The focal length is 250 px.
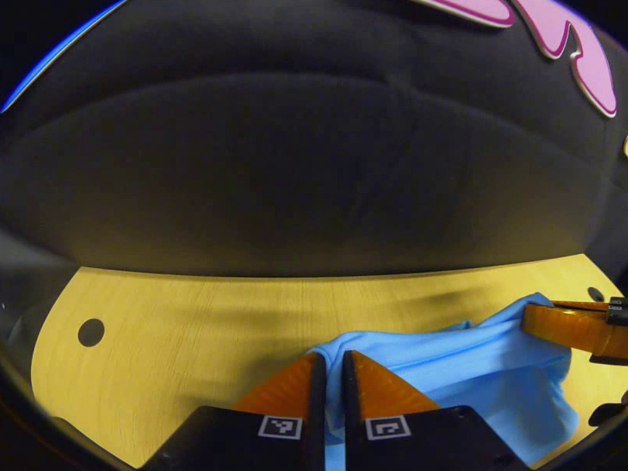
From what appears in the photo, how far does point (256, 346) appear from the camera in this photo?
0.23 metres

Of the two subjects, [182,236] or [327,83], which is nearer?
[327,83]

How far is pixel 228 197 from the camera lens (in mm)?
175

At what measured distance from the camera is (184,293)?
28.2cm

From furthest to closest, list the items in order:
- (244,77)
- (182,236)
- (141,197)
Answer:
(182,236), (141,197), (244,77)

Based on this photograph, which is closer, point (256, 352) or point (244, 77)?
point (244, 77)

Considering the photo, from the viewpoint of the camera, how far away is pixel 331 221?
204 millimetres

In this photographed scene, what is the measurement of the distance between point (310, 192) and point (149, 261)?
0.738ft

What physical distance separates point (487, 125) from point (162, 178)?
23.4 centimetres

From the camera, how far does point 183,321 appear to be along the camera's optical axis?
249mm

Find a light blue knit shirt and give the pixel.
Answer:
(476, 368)

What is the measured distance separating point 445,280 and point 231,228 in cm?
28.3

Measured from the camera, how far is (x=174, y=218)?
19.0 centimetres

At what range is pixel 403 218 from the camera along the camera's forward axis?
203mm

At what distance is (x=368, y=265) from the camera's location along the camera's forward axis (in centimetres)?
27.3

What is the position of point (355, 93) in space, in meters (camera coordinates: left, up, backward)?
(-0.021, 0.090, -0.116)

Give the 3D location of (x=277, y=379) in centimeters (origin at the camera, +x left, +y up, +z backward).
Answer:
(1.9, -7.8, -10.0)

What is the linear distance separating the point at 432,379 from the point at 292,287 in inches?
7.82
